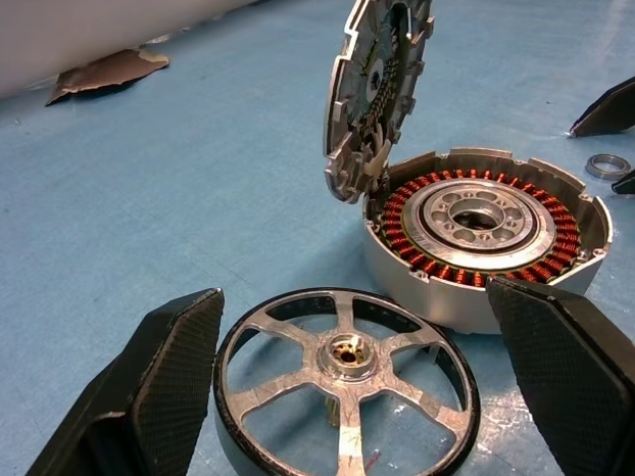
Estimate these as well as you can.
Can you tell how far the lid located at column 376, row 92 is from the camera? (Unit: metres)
I'd estimate 0.154 metres.
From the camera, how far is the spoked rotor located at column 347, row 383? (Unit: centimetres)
Maybe 11.9 centimetres.
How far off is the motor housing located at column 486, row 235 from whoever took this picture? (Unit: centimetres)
15.8 centimetres or so.
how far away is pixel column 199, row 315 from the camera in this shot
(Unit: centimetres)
About 8.8 centimetres from the camera.
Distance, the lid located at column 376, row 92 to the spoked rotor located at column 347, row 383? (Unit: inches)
4.2 inches
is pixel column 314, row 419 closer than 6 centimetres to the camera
no
